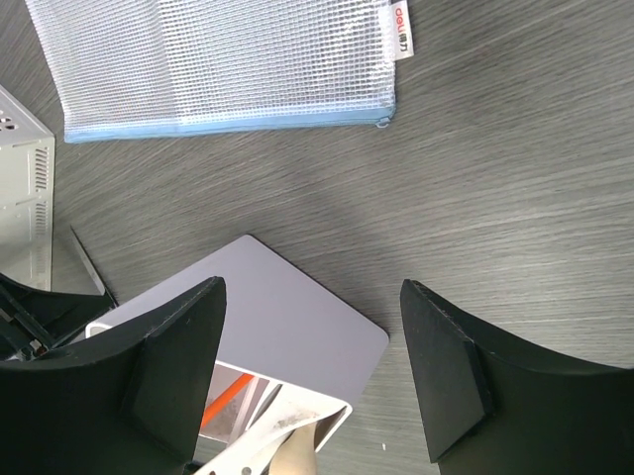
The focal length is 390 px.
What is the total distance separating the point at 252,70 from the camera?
0.249 meters

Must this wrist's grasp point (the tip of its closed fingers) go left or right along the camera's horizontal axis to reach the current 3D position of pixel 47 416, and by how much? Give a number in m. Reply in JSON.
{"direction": "left", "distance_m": 0.037}

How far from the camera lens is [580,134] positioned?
0.587ft

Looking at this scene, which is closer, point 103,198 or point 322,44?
point 322,44

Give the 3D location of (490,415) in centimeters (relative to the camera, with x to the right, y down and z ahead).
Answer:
(3.2, 3.3, 7.2)

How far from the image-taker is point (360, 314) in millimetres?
287

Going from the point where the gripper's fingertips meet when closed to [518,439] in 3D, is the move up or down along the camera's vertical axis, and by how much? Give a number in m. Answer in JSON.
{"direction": "down", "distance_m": 0.016}

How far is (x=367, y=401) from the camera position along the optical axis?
1.073 feet

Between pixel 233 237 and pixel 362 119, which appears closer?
pixel 362 119

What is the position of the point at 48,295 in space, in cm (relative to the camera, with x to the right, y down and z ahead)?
(-30.0, 6.5, 42.6)

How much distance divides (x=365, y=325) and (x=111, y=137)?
0.274 meters

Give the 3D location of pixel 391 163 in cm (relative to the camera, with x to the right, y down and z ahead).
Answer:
(4.4, -4.4, 23.1)

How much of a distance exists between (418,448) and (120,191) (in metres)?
0.361

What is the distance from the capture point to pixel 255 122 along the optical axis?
0.860ft

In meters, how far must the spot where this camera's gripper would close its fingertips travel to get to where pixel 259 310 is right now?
0.115

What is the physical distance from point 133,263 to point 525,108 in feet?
1.303

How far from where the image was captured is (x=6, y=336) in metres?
0.388

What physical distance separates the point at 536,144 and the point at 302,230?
15.8 centimetres

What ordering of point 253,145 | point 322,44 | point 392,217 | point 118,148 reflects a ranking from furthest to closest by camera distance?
1. point 118,148
2. point 253,145
3. point 392,217
4. point 322,44

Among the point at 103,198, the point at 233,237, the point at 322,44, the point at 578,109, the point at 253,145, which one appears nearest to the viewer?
the point at 578,109

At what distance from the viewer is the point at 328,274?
11.45 inches

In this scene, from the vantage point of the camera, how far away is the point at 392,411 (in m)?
0.317

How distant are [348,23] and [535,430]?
0.679 feet

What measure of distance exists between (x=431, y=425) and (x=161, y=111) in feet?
0.942

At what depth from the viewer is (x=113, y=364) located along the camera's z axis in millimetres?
69

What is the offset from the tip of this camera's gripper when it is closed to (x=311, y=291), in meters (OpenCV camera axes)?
(-0.002, 0.022, 0.137)

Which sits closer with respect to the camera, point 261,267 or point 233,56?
point 233,56
